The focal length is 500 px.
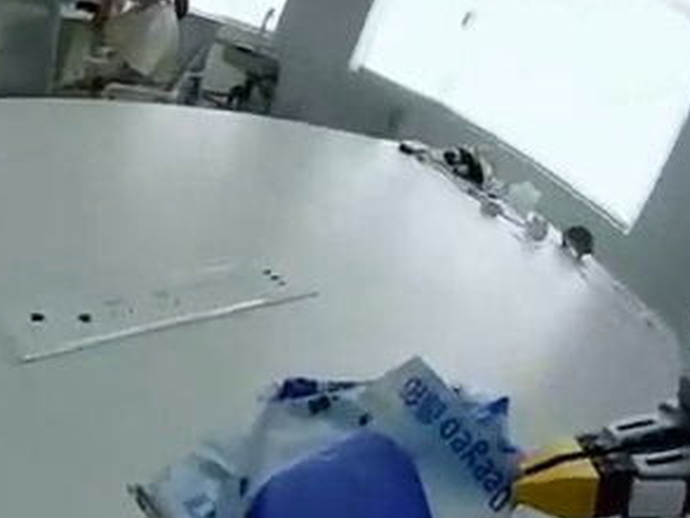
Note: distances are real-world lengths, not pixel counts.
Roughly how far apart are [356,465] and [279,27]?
3251 millimetres

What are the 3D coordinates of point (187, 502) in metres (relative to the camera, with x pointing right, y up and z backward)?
(-0.038, -0.062, -0.110)

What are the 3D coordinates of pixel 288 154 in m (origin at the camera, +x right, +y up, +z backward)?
(-0.099, 0.197, -0.918)

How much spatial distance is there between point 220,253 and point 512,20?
2439mm

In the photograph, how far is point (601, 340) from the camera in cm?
86.3

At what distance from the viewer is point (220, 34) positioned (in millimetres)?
3040

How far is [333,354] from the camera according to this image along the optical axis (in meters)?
0.401

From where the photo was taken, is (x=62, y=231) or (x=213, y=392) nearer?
(x=213, y=392)

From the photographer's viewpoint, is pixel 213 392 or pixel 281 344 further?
pixel 281 344

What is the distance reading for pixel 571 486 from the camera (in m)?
0.214

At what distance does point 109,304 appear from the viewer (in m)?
0.328

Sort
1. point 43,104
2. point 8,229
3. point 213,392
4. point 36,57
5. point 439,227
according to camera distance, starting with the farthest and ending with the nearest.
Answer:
1. point 36,57
2. point 439,227
3. point 43,104
4. point 8,229
5. point 213,392

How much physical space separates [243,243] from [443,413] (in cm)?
31.7

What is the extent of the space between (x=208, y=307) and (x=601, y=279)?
4.764 feet

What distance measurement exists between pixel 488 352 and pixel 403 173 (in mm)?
764

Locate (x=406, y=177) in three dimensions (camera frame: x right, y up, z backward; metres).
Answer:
(0.153, 0.197, -1.195)

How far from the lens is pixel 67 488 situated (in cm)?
19.3

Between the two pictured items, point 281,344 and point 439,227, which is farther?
point 439,227

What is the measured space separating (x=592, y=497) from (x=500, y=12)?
8.661ft

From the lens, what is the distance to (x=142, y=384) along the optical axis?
27.8 cm

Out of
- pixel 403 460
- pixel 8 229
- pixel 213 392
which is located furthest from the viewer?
pixel 8 229

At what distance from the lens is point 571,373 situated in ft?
2.072

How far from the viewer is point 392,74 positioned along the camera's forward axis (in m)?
2.705
